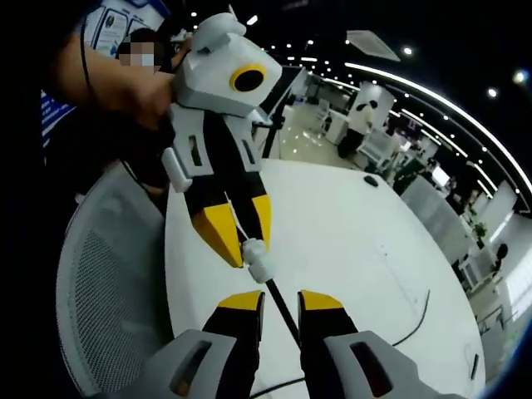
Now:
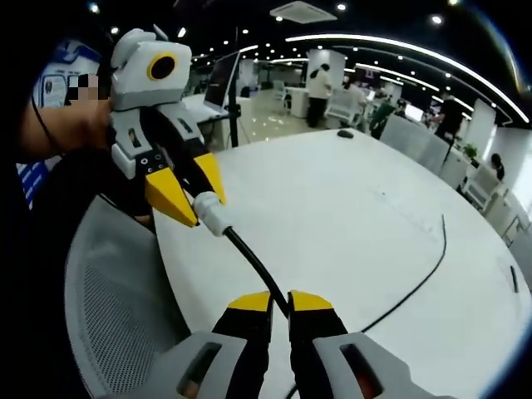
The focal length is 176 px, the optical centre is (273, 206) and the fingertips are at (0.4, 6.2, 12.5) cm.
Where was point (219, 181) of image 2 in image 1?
[268, 227]
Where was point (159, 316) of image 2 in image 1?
[145, 299]
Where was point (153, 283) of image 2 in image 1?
[148, 263]
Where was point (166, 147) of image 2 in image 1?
[225, 170]
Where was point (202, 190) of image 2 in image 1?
[253, 236]
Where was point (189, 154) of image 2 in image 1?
[248, 191]
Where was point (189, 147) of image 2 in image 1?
[250, 183]
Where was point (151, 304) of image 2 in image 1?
[141, 285]
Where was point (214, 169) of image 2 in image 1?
[267, 214]
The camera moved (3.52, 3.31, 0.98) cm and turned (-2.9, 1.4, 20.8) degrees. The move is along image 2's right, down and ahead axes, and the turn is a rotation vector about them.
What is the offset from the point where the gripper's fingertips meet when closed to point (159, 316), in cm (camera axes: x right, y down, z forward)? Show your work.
Match in image 1: (145, 299)
Lens distortion: too large to triangulate
Depth by eye ≈ 19.6 cm
Right of the camera ≈ -18.3 cm
Down from the camera ≈ 17.5 cm
Offset = (right, down, depth) − fingertips = (-18.3, 17.5, 19.6) − (0.4, 6.2, 12.5) = (-18.7, 11.3, 7.1) cm
Between the fingers? no
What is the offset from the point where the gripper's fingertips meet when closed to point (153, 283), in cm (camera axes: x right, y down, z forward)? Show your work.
Match in image 1: (148, 263)
Lens distortion: too large to triangulate
Depth by eye ≈ 24.0 cm
Right of the camera ≈ -21.6 cm
Down from the camera ≈ 13.7 cm
Offset = (right, down, depth) − fingertips = (-21.6, 13.7, 24.0) − (0.4, 6.2, 12.5) = (-22.0, 7.5, 11.5) cm
Between the fingers? no
